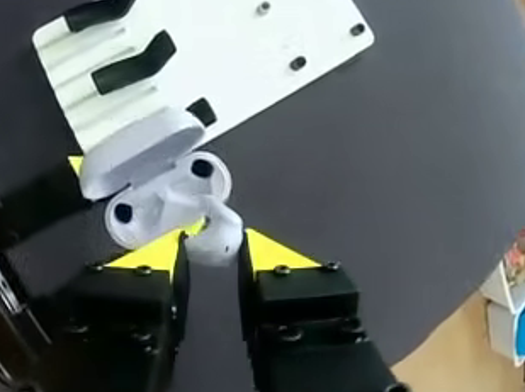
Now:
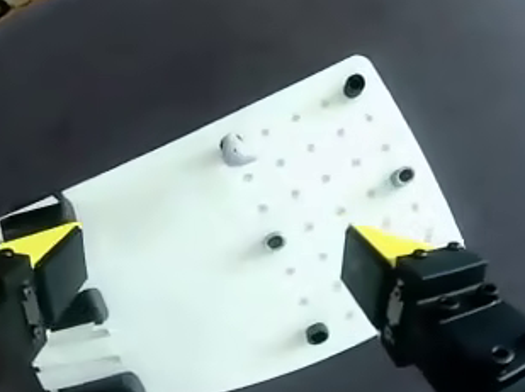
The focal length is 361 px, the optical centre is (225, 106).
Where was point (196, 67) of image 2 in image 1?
out of view
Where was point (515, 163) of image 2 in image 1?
out of view
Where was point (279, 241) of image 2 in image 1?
[268, 6]
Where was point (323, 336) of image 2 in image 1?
[303, 63]
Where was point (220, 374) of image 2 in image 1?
[245, 99]
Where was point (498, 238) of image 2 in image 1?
[386, 25]
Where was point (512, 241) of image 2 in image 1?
[395, 29]
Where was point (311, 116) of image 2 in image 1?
out of view
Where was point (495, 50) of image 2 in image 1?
out of view
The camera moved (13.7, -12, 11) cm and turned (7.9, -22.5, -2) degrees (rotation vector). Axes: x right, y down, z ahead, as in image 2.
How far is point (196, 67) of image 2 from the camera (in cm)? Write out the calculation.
In image 1: out of view, so can't triangulate
Depth by eye: about 24.1 cm
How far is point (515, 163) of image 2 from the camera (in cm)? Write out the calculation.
In image 1: out of view, so can't triangulate
Depth by eye: about 17.8 cm
